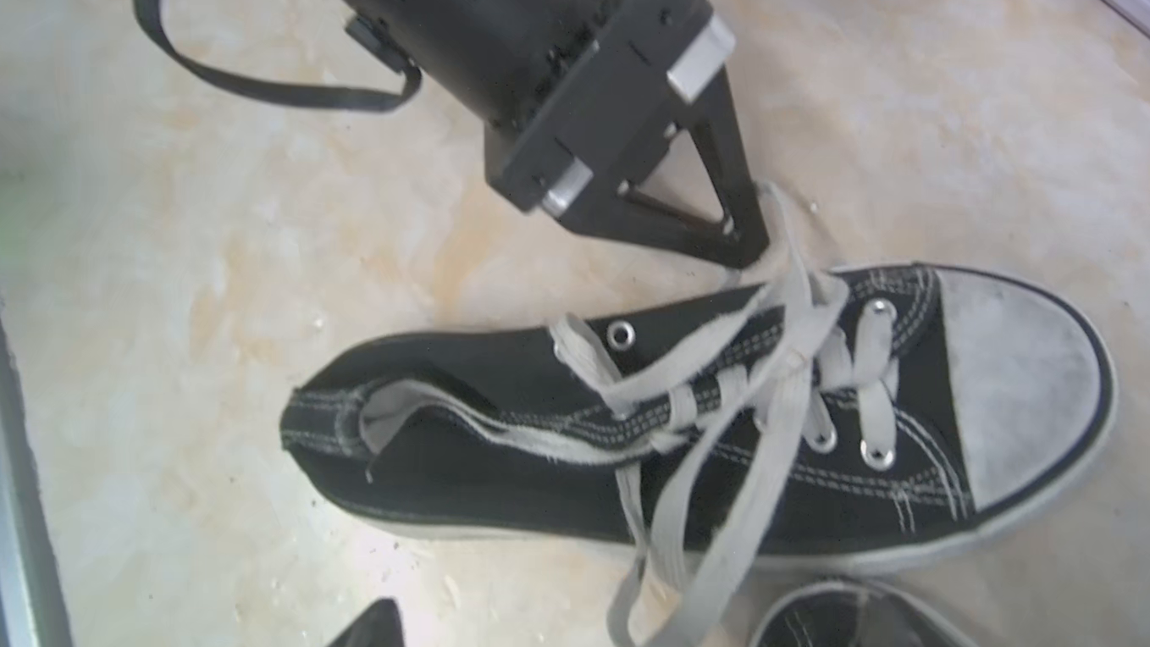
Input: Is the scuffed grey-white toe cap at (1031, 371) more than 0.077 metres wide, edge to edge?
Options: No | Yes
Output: No
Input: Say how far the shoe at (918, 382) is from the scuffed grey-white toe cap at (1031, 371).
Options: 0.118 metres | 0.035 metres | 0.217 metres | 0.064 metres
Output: 0.035 metres
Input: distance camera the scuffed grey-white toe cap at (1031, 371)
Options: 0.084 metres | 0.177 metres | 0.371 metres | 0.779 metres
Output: 0.177 metres
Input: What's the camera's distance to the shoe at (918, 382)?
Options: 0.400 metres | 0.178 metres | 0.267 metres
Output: 0.178 metres
